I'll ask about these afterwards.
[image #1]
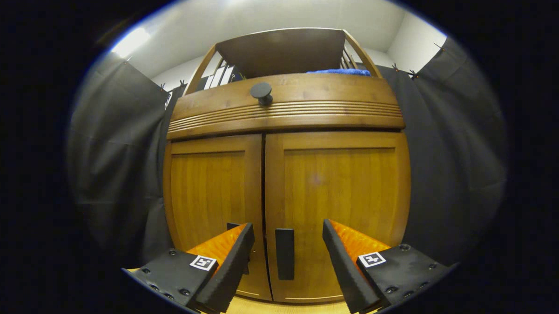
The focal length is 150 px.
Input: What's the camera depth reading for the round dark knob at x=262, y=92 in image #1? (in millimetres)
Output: ~257 mm.
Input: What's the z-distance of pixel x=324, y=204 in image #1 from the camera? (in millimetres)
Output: ~244 mm.
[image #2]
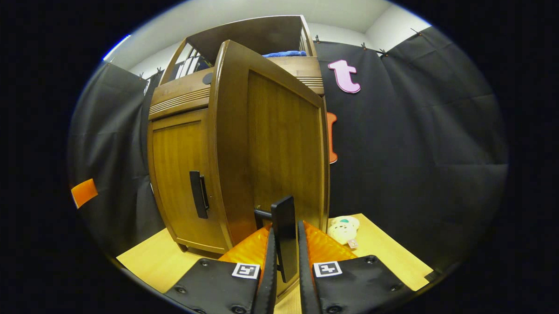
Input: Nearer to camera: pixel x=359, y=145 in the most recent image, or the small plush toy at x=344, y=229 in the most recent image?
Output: The small plush toy at x=344, y=229 in the most recent image.
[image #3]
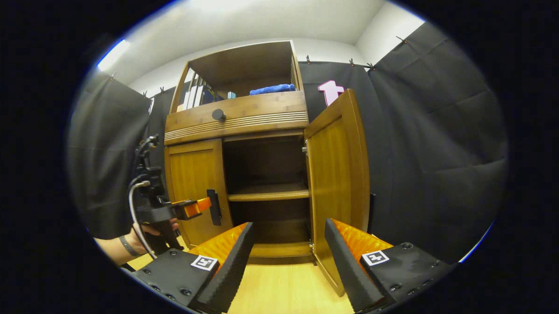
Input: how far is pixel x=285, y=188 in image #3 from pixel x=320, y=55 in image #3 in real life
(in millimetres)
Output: ~1365 mm.
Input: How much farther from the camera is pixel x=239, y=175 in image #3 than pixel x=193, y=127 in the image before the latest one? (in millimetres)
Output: 503 mm.
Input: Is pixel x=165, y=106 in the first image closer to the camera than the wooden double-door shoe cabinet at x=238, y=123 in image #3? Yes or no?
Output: No.
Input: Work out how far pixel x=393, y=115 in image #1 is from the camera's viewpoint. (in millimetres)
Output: ~238 mm.
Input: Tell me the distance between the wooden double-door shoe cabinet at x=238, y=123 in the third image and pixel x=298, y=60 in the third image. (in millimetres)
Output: ~1072 mm.
